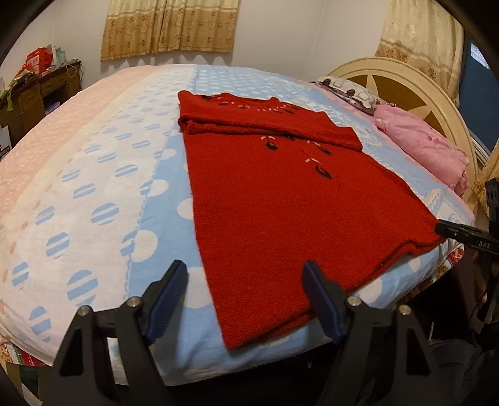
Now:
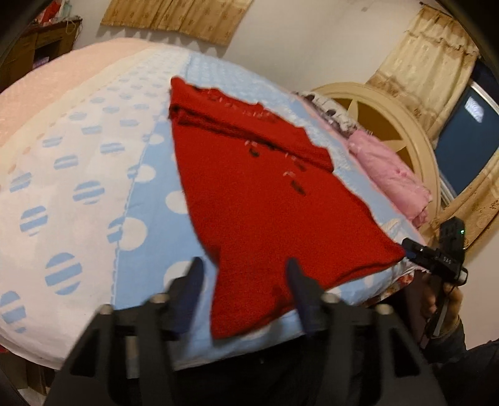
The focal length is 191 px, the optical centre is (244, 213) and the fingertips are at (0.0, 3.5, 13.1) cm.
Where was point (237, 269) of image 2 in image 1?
[253, 270]
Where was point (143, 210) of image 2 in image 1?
[155, 222]
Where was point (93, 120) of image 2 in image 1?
[107, 149]
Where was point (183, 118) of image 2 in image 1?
[193, 128]
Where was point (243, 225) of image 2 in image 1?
[258, 221]
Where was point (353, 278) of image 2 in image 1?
[396, 263]
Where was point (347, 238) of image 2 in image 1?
[383, 219]
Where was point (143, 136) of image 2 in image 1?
[156, 153]
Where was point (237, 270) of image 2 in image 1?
[253, 271]
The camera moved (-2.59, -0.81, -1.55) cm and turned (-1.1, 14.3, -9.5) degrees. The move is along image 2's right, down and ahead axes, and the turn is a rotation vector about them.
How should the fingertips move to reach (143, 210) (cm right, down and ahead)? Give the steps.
Match in image 1: (155, 222)
Lens distortion: large, but it mostly cancels out here
Corrected for the turn = (155, 222) rotated by (1.1, -14.3, 9.5) degrees = (88, 198)
Disparity in x = 88 - 143 = -55 px
Pixels from centre = 88 - 244 = -156 px
Depth = (focal length * move right - pixels from centre * move ahead) / disparity = (191 * (-2.59) - (-156) * (-1.55)) / (-55) = (-494.69 - 241.8) / (-55) = -736.49 / (-55) = 13.4 cm
Right of the camera: about -7.8 cm
Down from the camera: about -0.2 cm
Offset = (right, down, depth) - fingertips = (-7.8, -0.2, 13.4) - (0.0, 3.5, 13.1) = (-7.8, -3.7, 0.3) cm
Between the fingers? no
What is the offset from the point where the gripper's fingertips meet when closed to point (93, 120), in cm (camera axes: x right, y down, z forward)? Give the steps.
Match in image 1: (107, 149)
Lens distortion: too large to triangulate
Depth by eye: about 17.7 cm
Right of the camera: about -20.7 cm
Down from the camera: about -12.7 cm
Offset = (right, down, depth) - fingertips = (-20.7, -12.7, 17.7) - (0.0, 3.5, 13.1) = (-20.7, -16.2, 4.6) cm
Between the fingers? no
